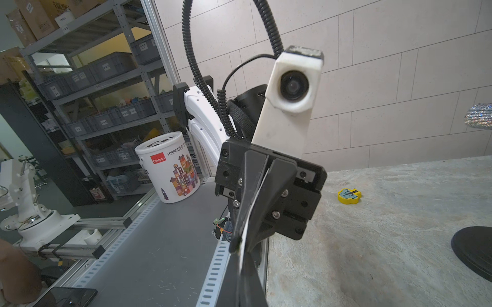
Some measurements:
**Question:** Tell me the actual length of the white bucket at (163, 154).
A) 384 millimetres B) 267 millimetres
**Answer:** B

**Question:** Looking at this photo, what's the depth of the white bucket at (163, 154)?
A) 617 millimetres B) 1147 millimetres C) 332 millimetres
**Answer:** A

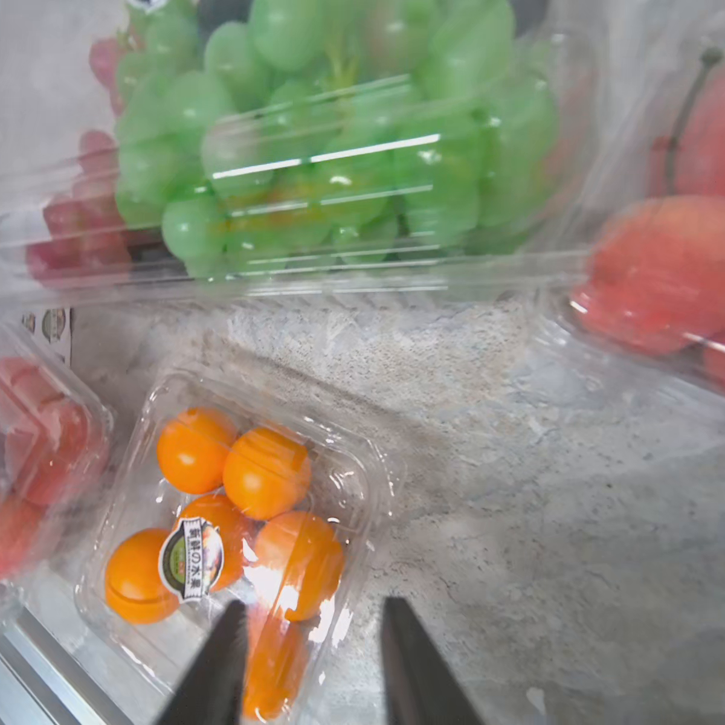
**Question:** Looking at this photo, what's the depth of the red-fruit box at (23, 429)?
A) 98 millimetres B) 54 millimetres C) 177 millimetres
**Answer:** C

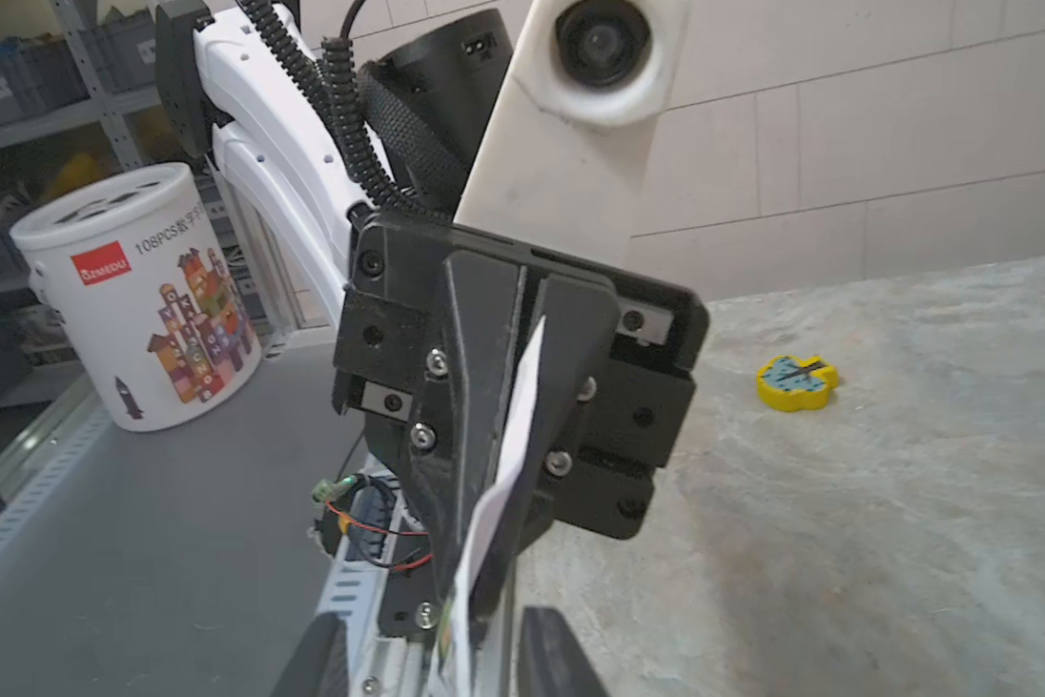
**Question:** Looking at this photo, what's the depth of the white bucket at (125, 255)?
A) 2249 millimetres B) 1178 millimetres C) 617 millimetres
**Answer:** C

